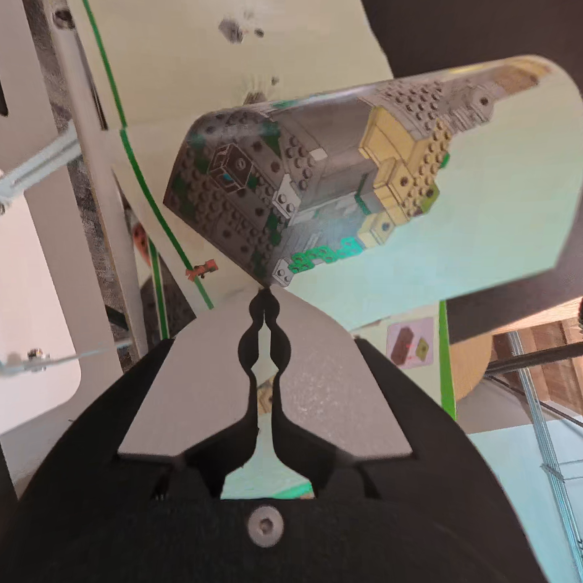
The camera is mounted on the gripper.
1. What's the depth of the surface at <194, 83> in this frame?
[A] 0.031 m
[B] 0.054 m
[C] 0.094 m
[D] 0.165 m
[D]
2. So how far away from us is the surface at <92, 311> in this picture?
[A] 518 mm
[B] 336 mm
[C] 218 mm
[B]
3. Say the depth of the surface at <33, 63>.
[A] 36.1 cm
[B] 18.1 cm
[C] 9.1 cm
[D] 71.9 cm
[A]
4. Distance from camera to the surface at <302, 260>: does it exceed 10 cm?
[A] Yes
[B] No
[A]
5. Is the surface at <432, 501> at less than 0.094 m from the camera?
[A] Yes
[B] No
[A]
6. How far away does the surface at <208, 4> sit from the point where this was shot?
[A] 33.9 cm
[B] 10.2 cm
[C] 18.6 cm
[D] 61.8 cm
[C]
